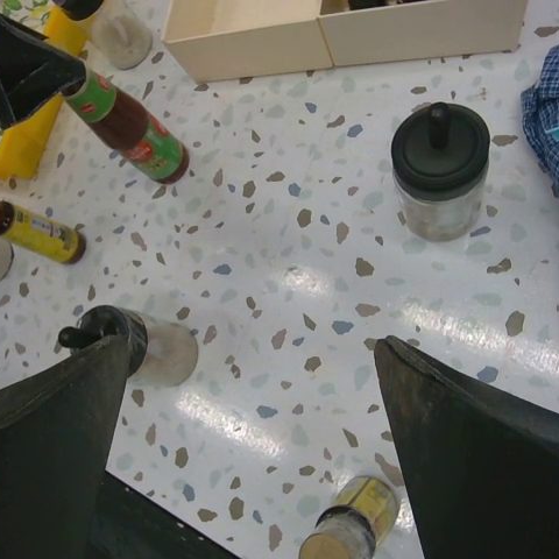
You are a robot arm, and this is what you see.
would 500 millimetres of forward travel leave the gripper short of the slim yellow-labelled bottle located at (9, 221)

no

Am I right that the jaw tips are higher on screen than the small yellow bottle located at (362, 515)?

Yes.

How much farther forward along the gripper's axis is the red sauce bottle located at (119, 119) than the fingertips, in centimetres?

Estimated 30.2 centimetres.

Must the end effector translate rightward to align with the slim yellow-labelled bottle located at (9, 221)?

no

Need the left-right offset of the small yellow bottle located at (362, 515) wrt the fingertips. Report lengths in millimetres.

67 millimetres right to line up with the small yellow bottle located at (362, 515).

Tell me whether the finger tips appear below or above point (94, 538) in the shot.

The finger tips appear above point (94, 538) in the shot.

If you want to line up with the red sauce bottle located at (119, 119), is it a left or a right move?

Should be left.

